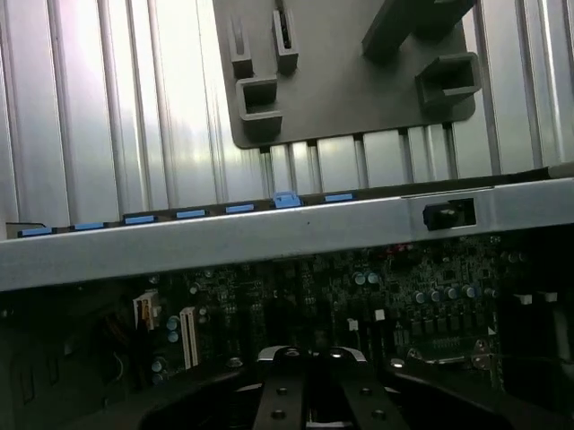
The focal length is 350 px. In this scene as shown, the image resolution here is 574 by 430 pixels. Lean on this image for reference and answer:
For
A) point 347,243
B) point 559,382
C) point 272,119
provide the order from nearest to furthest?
point 347,243 < point 272,119 < point 559,382

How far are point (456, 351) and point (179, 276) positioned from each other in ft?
0.741

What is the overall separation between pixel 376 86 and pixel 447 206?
0.203m

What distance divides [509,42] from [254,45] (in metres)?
0.229

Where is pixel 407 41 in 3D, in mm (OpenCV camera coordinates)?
(105, -154, 302)

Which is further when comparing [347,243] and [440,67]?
[440,67]

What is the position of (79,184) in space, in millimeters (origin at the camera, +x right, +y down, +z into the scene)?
(-170, -28, 287)

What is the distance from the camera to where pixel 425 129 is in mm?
307

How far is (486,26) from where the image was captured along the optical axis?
1.026 ft

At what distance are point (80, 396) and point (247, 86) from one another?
0.221m

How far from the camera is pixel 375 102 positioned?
0.984 feet

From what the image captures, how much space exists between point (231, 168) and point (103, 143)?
0.353ft

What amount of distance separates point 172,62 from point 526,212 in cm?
28.2

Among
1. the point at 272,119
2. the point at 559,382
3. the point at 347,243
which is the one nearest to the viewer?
the point at 347,243

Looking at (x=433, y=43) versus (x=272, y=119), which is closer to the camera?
(x=272, y=119)

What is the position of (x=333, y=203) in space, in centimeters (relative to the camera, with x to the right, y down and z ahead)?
(1.7, -0.6, 12.6)

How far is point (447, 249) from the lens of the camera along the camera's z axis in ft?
0.926

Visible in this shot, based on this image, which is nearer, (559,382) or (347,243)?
(347,243)

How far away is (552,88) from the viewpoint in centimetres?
31.4

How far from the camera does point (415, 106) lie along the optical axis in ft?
0.989

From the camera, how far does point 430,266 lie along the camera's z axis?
281mm

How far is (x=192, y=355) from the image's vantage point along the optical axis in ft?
0.847

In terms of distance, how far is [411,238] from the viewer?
0.420ft
